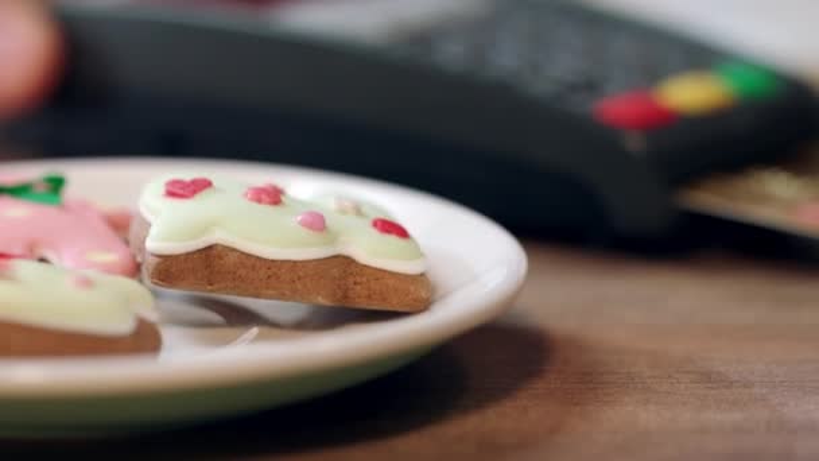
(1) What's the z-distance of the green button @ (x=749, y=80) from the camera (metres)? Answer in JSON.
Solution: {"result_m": 0.473}
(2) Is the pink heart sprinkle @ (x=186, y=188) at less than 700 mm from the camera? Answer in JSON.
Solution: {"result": true}
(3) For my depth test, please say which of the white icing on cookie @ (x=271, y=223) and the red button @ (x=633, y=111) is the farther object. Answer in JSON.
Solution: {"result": "red button"}
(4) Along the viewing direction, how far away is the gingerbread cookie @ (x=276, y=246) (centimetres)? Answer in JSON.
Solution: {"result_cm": 32.5}
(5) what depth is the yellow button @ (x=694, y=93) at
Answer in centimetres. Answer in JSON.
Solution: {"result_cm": 45.0}
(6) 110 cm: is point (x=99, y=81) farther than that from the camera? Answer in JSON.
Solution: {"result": false}
